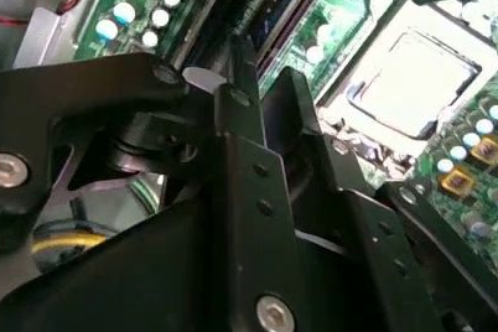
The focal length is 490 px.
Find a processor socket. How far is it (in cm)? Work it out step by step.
Location: (420, 66)
Edges: (369, 138), (457, 20)
Size in the image = √((457 − 369)² + (138 − 20)²) = 147 px
Real size ≈ 5.5 cm
Distance = focal length × real size / size in the image = 490 × 5.5 / 147 = 18.3 cm
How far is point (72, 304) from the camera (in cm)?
6.0
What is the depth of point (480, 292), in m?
0.094
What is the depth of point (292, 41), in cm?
18.7
